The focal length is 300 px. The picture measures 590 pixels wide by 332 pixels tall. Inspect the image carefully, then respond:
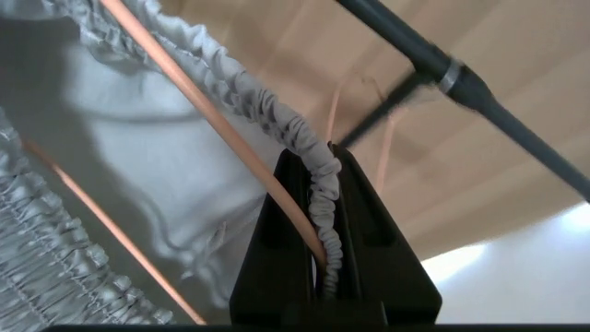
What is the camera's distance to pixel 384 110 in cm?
33.0

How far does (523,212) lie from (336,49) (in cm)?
71.5

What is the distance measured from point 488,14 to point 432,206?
575mm

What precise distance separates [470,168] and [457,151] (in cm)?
8.0

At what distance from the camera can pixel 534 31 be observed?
18.56 inches

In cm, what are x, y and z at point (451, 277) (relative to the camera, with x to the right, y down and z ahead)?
(51.7, 36.0, 97.5)

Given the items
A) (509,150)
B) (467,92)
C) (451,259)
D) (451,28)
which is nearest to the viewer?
(467,92)

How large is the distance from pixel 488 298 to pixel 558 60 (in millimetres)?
689

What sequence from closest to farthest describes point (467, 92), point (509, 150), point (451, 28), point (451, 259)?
point (467, 92) < point (451, 28) < point (509, 150) < point (451, 259)

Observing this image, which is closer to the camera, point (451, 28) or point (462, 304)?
point (451, 28)

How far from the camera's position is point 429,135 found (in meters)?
0.679

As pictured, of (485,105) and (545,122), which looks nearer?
(485,105)

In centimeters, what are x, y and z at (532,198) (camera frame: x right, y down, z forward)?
(62.5, 8.1, 77.5)

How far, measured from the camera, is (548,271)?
2.490ft

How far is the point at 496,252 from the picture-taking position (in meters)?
0.878

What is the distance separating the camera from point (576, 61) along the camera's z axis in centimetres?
50.2

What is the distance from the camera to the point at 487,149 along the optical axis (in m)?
0.695

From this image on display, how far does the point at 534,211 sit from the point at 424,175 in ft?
1.067

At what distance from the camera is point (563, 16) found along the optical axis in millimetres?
448

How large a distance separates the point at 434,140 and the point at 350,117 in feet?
0.687

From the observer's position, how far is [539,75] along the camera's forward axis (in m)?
0.531

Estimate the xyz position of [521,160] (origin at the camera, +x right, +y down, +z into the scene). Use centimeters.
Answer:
(53.7, -1.8, 69.8)
